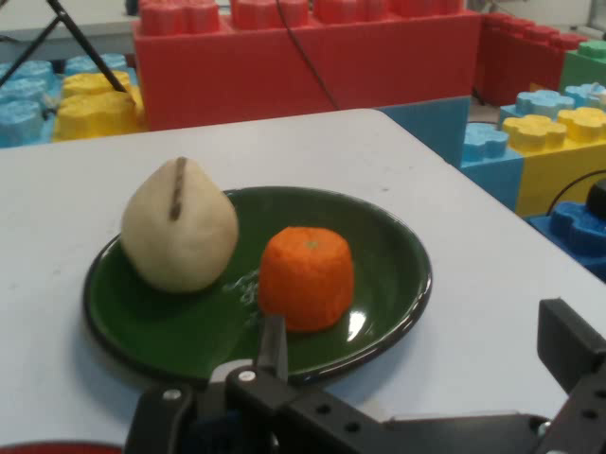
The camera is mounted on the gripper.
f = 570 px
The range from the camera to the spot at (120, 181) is 22.3 in.
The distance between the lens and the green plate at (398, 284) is 15.3 in.
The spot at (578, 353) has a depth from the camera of 5.8 in.
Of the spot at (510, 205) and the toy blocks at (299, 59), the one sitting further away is the spot at (510, 205).
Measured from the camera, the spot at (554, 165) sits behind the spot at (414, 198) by 28.5 in.
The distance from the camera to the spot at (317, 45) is 37.4 in.
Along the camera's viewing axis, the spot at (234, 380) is 5.1 in out.
